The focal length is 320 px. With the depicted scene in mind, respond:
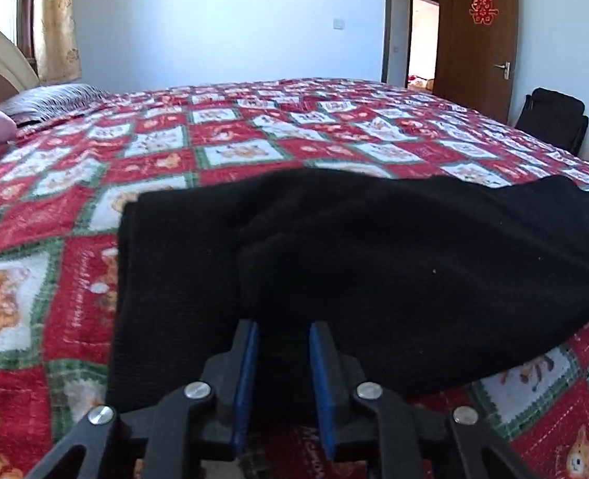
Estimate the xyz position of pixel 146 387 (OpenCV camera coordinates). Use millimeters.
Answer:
(-52, 52, 96)

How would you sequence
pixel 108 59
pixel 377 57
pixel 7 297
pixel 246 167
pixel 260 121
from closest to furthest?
1. pixel 7 297
2. pixel 246 167
3. pixel 260 121
4. pixel 108 59
5. pixel 377 57

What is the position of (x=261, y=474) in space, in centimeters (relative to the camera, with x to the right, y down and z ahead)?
(-1.1, 8.7, 9.5)

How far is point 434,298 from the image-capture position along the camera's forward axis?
142 mm

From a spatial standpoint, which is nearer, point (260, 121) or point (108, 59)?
point (260, 121)

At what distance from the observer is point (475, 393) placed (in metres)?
0.12

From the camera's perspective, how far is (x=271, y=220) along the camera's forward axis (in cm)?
16.3

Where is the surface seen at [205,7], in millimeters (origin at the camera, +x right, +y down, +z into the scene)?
(-613, -1673, 1775)

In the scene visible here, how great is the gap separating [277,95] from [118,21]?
5.930 feet

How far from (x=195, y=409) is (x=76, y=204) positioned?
22.5 centimetres

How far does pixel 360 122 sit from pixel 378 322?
1.701 ft

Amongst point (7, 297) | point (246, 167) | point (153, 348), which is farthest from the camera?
point (246, 167)

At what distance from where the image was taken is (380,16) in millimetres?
2156

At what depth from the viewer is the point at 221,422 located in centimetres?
6.7

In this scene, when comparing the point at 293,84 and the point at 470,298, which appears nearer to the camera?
the point at 470,298

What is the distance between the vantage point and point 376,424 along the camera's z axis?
0.07 m

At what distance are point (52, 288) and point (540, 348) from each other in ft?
0.90

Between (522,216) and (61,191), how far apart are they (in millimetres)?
411

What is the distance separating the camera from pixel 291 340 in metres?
0.12

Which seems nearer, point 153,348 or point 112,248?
point 153,348

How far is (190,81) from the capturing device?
2.04m

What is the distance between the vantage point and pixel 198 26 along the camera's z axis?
6.042 ft

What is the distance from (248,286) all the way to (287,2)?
2547mm
